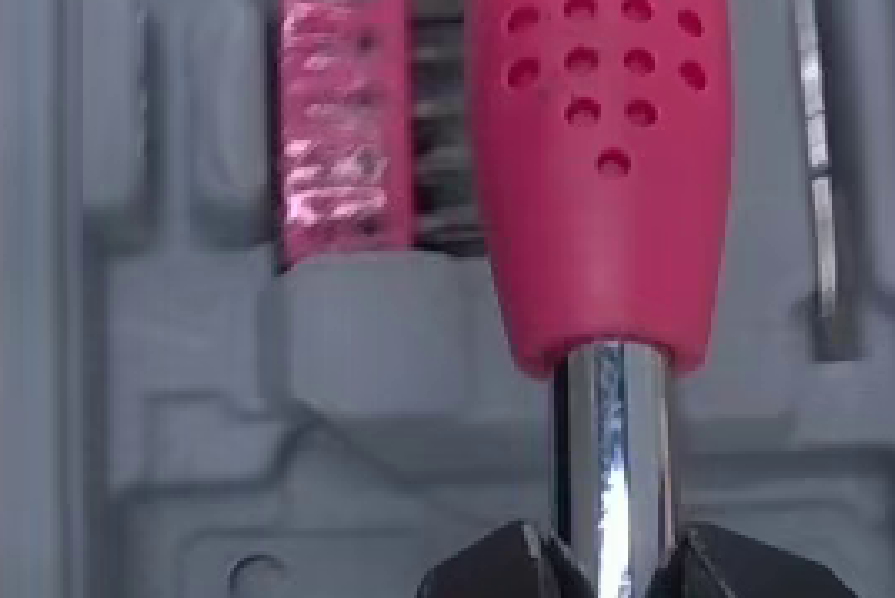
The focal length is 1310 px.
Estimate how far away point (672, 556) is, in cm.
9.6
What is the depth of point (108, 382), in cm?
16.0
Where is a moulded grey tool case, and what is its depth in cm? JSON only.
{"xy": [238, 449], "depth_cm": 16.1}
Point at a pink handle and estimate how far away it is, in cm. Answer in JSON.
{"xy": [596, 15], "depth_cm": 10.3}
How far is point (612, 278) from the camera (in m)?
0.10
